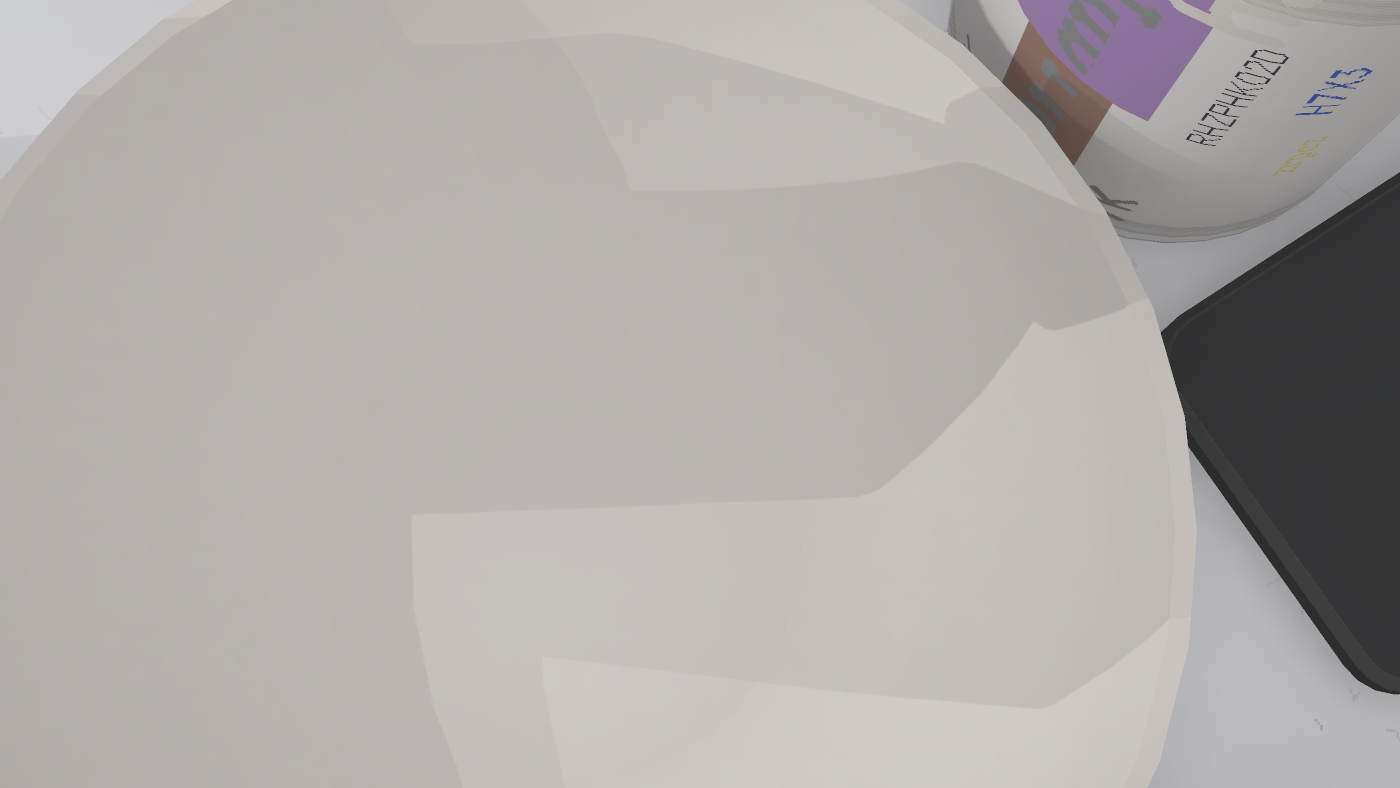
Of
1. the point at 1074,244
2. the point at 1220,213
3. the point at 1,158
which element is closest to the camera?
the point at 1074,244

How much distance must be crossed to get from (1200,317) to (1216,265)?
1.5 cm

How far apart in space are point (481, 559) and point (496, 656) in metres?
0.016

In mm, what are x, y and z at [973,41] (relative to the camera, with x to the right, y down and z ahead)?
(44, -56, 287)

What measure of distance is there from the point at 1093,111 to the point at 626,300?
8.4 cm

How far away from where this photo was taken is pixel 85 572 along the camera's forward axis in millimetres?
276

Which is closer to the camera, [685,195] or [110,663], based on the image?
[110,663]

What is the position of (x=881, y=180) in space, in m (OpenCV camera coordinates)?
(0.029, -0.034, 0.284)

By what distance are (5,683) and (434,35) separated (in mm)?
117

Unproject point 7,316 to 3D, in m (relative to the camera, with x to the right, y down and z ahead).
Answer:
(-0.103, -0.012, 0.268)

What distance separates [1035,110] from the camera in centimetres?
27.5

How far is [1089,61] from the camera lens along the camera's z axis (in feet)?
0.815

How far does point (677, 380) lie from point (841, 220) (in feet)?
0.124

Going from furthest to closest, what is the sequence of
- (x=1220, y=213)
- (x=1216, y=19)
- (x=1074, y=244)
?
(x=1220, y=213)
(x=1074, y=244)
(x=1216, y=19)

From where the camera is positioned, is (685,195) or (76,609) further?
(685,195)

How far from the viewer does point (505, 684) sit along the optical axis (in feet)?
0.945

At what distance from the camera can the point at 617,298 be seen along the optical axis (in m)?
0.300

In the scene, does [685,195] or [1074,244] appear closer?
[1074,244]

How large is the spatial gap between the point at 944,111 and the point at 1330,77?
62mm

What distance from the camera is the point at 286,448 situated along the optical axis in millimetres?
295

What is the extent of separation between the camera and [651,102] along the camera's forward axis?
292mm

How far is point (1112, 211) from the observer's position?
0.955 ft

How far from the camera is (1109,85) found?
0.821ft
